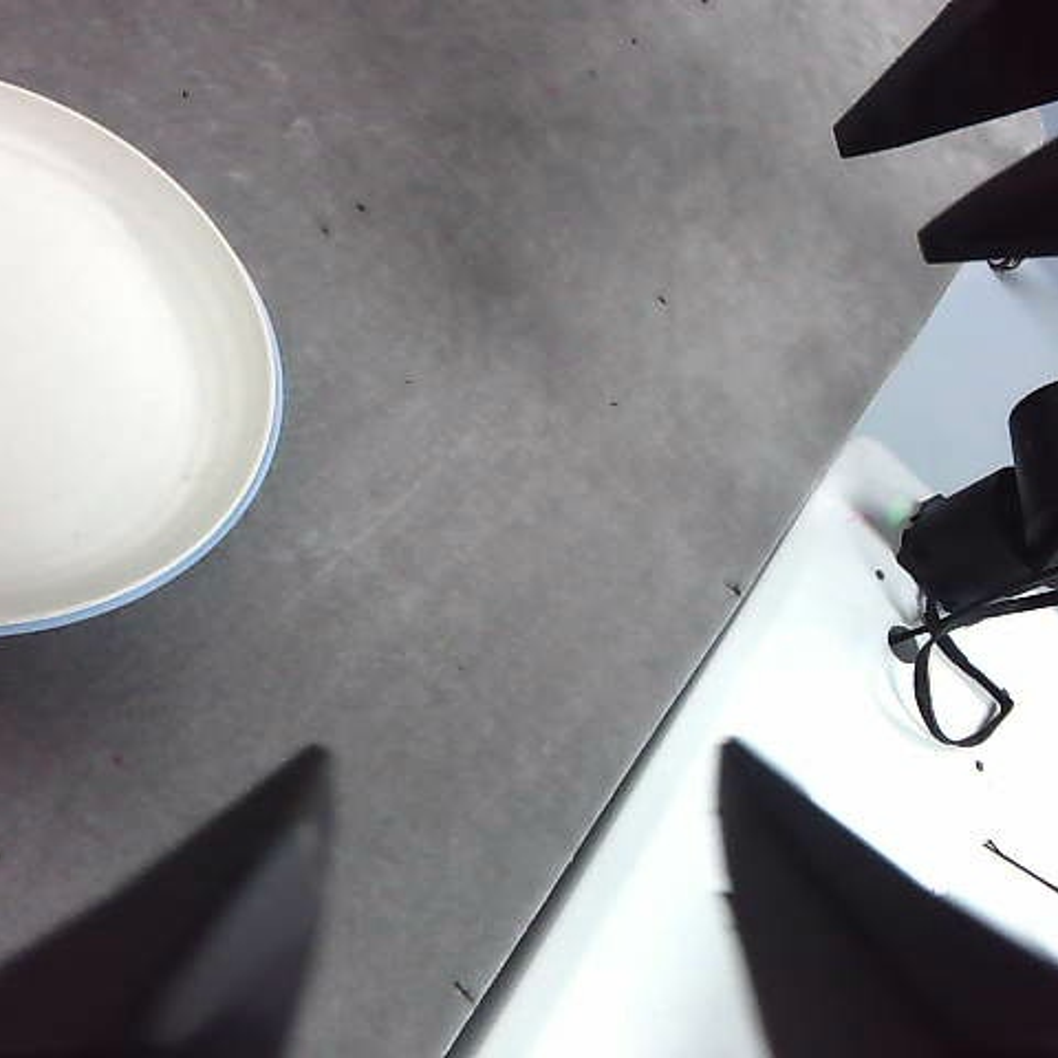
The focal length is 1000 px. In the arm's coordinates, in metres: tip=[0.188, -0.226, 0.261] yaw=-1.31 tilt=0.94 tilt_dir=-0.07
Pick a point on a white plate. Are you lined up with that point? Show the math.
White plate: at (7, 355)
Where the gripper would land if it went straight down: (221, 967)
Gap right in the image ~ -0.098 m
Gap up in the image ~ 0.164 m
Image right, in the arm's axes = (cos(yaw), sin(yaw)) = (cos(-1.31), sin(-1.31)) = (0.258, -0.966)
Image up, in the arm's axes = (-sin(yaw), cos(yaw)) = (0.966, 0.258)
Move = gap right * image right + gap up * image up = -0.098 * (0.258, -0.966) + 0.164 * (0.966, 0.258) = (0.133, 0.137) m
New position = tip + move = (0.188, -0.226) + (0.133, 0.137) = (0.321, -0.089) m
Distance to move = sqrt(0.133**2 + 0.137**2) = 0.191 m
Lined up (within 0.02 m)? 0.191 >= 0.02, so no
